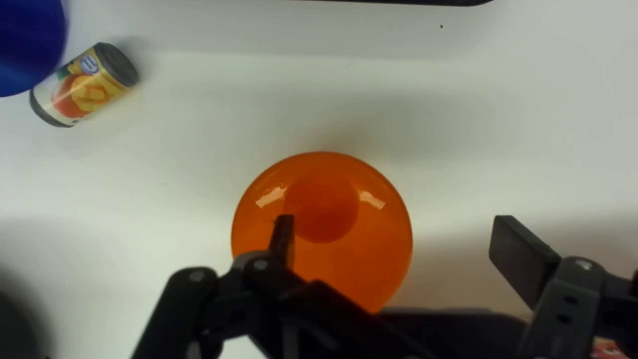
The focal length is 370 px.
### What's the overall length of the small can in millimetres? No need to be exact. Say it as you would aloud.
Fifty-seven millimetres

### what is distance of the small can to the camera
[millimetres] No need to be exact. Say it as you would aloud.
Two hundred millimetres

